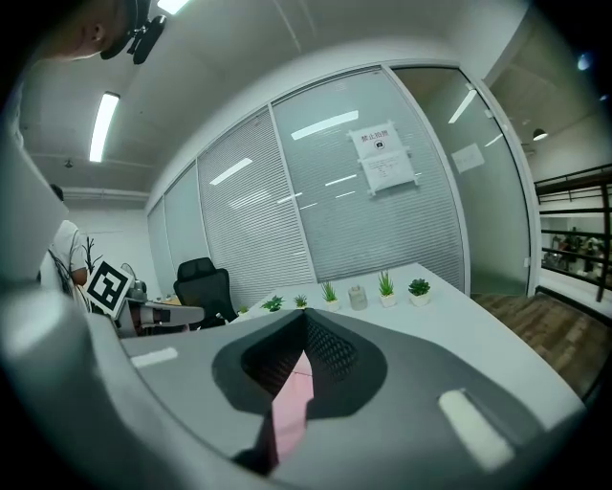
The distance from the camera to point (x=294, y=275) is 1102 mm.
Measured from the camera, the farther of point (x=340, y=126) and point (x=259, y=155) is point (x=259, y=155).
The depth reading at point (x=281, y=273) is 1137 mm.
